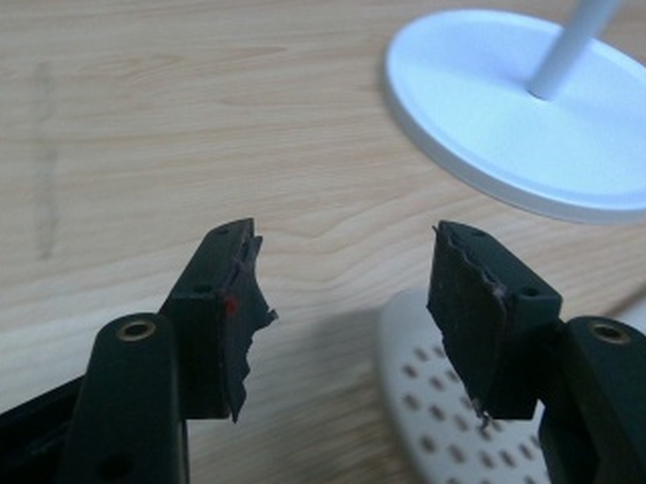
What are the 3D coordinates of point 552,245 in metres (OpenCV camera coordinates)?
(0.120, 0.002, 0.234)

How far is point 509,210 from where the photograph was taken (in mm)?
244

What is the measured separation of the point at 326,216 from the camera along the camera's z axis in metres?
0.224

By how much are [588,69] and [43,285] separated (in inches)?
14.64

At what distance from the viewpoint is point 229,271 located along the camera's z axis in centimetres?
8.4

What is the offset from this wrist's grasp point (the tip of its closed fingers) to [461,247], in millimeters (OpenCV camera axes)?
(25, -6, -17)

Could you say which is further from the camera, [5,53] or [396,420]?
[5,53]

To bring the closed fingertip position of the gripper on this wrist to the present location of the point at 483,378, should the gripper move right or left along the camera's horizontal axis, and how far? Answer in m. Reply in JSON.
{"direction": "right", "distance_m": 0.026}

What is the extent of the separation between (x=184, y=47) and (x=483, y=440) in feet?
0.945

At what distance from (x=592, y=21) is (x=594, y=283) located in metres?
0.152

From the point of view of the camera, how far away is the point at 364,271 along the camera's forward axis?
208mm

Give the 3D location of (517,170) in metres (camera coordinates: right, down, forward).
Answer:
(0.108, -0.040, 0.248)

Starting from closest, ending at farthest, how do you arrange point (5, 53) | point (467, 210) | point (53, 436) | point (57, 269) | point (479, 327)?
point (53, 436)
point (479, 327)
point (57, 269)
point (467, 210)
point (5, 53)

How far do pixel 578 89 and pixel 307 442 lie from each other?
0.294 metres

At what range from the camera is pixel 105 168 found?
0.222 meters

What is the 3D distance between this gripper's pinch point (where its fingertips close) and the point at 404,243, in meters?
0.113

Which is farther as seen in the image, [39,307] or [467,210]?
[467,210]

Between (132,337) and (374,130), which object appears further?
(374,130)

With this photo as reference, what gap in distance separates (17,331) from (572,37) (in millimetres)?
327

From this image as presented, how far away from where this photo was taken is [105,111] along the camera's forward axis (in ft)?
0.809

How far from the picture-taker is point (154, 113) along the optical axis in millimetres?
252

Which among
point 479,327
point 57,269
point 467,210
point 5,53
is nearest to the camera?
point 479,327

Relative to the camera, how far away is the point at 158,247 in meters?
0.200

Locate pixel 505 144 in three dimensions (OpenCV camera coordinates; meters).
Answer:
(0.107, -0.058, 0.261)

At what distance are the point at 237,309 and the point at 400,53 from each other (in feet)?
0.885

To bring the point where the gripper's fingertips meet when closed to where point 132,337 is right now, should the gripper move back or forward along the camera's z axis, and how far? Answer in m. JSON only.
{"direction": "back", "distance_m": 0.045}

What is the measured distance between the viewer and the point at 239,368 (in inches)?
3.40
